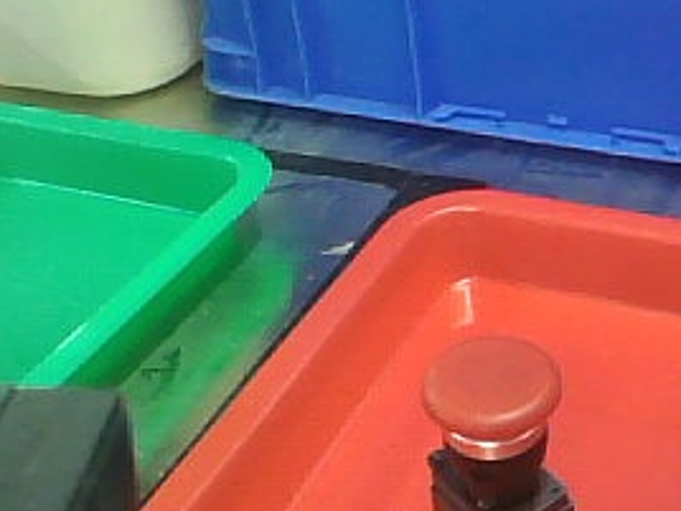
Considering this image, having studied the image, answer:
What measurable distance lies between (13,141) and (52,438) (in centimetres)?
53.4

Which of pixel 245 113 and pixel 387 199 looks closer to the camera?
pixel 387 199

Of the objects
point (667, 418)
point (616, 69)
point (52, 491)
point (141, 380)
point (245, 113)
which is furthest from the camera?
point (245, 113)

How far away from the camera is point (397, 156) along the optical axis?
1.948 ft

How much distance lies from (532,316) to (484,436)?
154mm

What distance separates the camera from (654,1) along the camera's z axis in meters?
0.511

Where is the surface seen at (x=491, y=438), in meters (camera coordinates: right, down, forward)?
(0.039, 0.047, 0.330)

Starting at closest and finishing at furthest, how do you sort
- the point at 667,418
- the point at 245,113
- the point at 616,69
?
the point at 667,418 < the point at 616,69 < the point at 245,113

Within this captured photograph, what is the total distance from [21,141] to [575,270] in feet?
0.929

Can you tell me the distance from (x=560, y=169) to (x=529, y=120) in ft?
0.102

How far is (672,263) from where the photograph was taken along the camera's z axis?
455mm

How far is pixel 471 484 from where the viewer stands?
1.148 feet

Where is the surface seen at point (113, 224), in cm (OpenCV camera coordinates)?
(-10.1, -1.4, 57.7)

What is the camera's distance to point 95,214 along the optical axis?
1.930 ft

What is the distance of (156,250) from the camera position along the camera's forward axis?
0.553 m

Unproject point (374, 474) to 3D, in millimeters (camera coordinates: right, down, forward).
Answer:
(12, 72, 425)

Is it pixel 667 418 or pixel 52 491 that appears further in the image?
pixel 667 418

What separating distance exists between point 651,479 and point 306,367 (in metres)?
0.119

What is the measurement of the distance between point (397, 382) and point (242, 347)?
6.9 cm

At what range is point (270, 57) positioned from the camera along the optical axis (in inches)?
24.96

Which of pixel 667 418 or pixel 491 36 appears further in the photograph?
pixel 491 36

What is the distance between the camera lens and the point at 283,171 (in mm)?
599

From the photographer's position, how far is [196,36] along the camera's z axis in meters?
0.689
